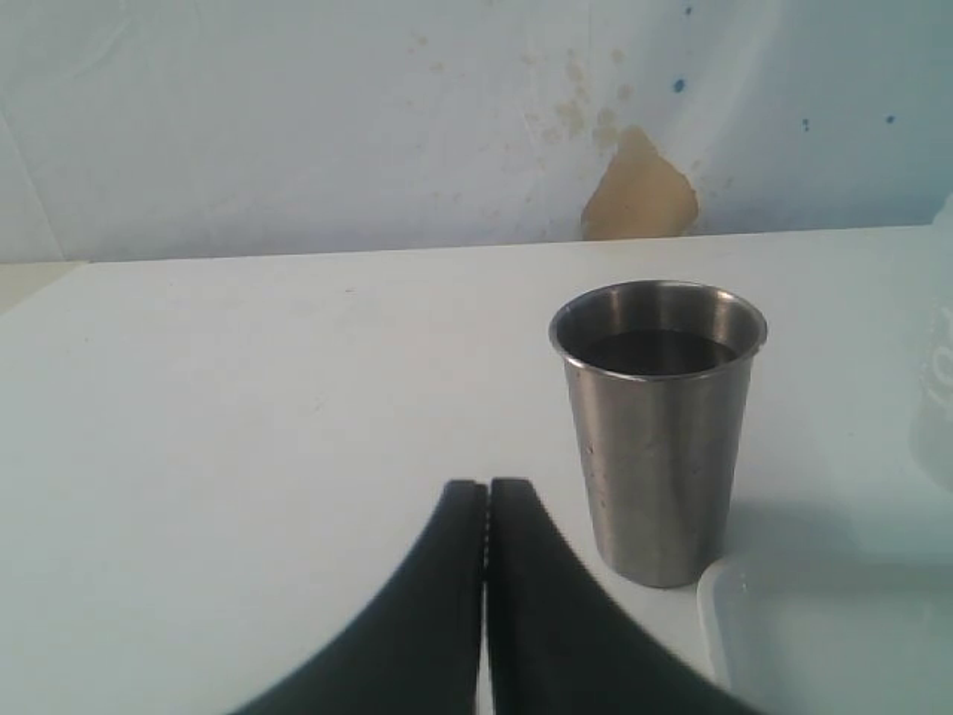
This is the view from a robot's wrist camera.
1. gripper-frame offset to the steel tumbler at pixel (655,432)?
70 millimetres right, then 71 millimetres down, then 158 millimetres forward.
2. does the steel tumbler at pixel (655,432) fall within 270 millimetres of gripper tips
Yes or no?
Yes.
